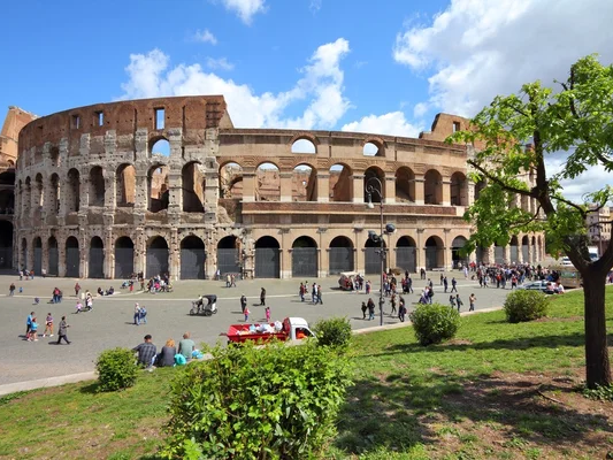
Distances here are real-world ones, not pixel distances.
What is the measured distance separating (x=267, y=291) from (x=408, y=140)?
1922 cm

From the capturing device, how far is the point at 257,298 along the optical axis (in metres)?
23.0

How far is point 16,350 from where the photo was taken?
1301cm

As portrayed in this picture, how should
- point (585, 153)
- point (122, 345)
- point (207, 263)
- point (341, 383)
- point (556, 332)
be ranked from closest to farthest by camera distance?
point (341, 383) < point (585, 153) < point (556, 332) < point (122, 345) < point (207, 263)

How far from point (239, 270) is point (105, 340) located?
1670cm

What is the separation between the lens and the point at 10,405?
26.3ft

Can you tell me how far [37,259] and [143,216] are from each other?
14.5 meters

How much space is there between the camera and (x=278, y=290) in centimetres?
2581

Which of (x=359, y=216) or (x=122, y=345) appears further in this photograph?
(x=359, y=216)

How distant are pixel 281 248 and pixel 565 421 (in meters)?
26.2

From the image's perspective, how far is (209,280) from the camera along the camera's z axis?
29930mm

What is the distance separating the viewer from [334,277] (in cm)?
3063

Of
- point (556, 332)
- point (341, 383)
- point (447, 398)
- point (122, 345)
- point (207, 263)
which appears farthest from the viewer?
point (207, 263)

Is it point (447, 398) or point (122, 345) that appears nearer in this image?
point (447, 398)

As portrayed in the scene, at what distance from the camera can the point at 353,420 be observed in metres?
5.27

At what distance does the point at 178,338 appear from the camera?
1424 cm

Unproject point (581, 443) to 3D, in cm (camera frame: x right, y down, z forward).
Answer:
(329, 256, 447)

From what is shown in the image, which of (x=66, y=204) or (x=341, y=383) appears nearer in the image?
(x=341, y=383)

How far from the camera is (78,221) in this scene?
3229 centimetres

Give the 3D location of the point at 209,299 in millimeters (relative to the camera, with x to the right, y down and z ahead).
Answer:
(-4903, 3522, 18446)

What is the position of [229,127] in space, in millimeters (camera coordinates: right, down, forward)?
(-6787, -9024, 32020)

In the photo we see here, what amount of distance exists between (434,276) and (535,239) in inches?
808

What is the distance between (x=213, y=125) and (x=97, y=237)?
573 inches
